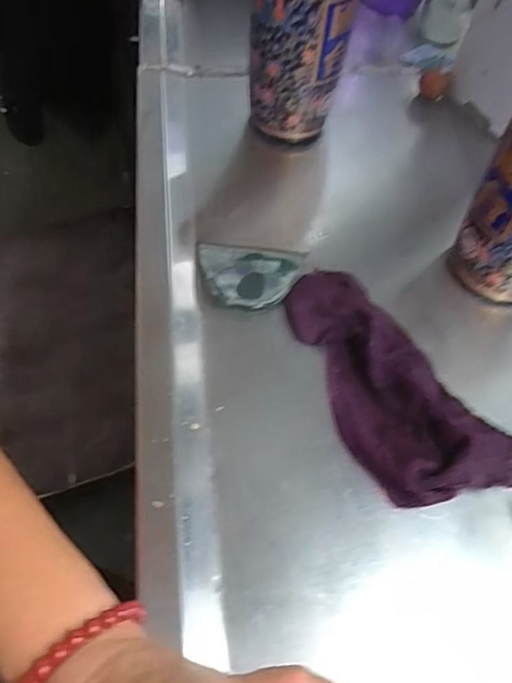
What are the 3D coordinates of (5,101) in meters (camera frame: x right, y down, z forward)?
(-0.516, -0.494, 1.123)

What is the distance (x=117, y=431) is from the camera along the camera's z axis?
967 mm

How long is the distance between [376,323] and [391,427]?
0.234 feet

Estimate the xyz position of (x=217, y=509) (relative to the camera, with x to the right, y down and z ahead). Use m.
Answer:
(-0.022, 0.099, 0.323)

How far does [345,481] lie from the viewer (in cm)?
33.8

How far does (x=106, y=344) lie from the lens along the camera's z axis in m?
1.06

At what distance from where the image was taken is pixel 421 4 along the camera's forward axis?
646mm

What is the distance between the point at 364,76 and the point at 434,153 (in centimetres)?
11.0

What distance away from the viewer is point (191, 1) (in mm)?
674

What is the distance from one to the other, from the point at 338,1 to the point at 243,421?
1.046ft

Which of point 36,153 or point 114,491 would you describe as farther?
point 36,153

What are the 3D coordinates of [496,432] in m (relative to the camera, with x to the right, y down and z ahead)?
(0.158, 0.060, 0.362)

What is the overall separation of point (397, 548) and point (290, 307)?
17.6 centimetres

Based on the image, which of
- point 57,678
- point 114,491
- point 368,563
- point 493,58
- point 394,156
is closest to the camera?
point 57,678

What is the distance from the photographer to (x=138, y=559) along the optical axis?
0.974ft

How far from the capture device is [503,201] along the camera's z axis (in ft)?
1.18

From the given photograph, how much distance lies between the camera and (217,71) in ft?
1.84

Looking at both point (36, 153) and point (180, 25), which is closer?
point (180, 25)

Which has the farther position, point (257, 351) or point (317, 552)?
point (257, 351)

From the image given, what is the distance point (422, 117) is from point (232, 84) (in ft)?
0.66

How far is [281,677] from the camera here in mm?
205

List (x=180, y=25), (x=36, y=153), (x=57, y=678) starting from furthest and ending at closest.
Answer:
(x=36, y=153) → (x=180, y=25) → (x=57, y=678)

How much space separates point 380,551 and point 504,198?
0.23m
